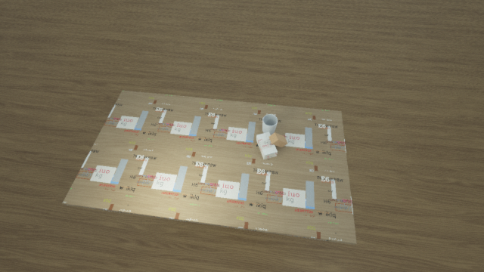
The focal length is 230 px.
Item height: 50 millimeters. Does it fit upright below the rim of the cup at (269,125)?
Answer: yes
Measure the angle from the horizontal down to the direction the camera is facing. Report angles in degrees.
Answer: approx. 59 degrees
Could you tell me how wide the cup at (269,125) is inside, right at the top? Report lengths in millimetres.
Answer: approx. 64 millimeters
